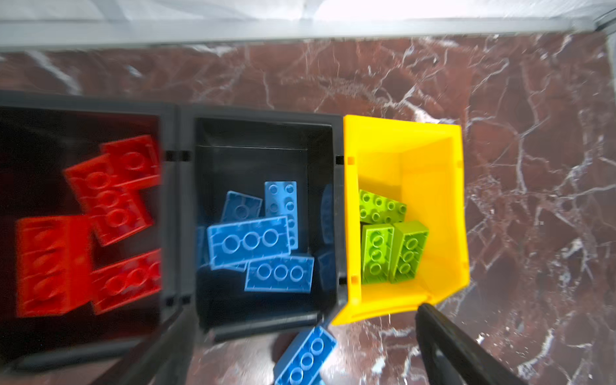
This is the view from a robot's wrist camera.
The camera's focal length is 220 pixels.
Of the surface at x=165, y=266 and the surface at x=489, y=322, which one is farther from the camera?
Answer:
the surface at x=489, y=322
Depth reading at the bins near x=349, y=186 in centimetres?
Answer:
17.8cm
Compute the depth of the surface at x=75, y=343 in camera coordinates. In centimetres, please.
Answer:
16.0cm
